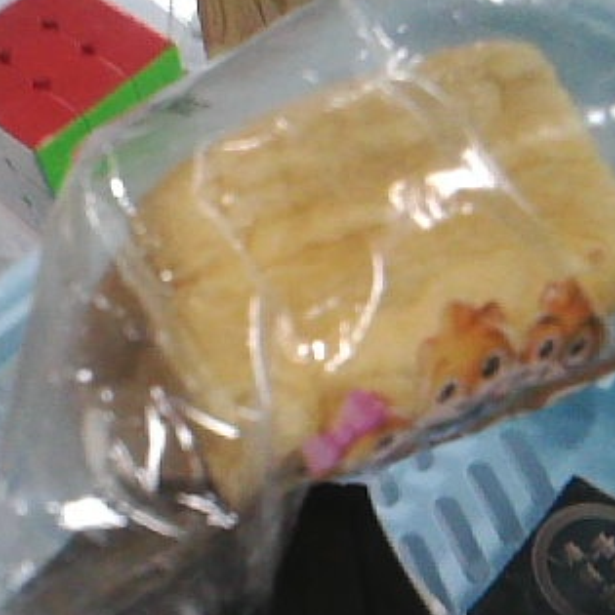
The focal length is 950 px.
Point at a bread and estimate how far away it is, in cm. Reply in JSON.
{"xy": [407, 252], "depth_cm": 10.5}
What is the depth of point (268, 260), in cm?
10.3
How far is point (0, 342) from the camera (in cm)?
25.9
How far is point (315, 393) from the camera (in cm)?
9.7
